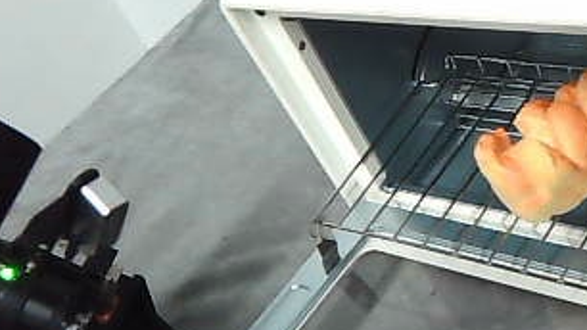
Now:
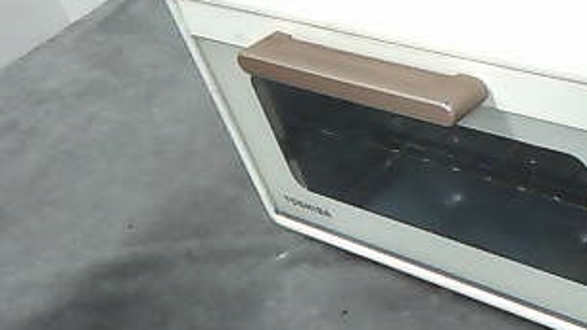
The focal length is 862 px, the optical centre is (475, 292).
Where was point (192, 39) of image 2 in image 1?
[254, 47]
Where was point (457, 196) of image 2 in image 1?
hidden
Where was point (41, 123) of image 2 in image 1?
[130, 151]
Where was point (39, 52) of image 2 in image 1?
[119, 84]
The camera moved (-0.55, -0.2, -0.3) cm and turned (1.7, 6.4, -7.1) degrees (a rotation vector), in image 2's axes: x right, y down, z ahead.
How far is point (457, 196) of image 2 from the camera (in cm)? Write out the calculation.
Match in image 1: hidden, so can't triangulate
Depth ≈ 55.2 cm
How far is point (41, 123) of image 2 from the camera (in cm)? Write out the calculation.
Match in image 1: (130, 151)
Lens distortion: small
Without the rotation = (130, 151) rotated by (-1.7, -6.4, 7.1) degrees = (35, 121)
Shift in x = 35 - 41 = -6 px, too small to triangulate
Depth ≈ 79.5 cm
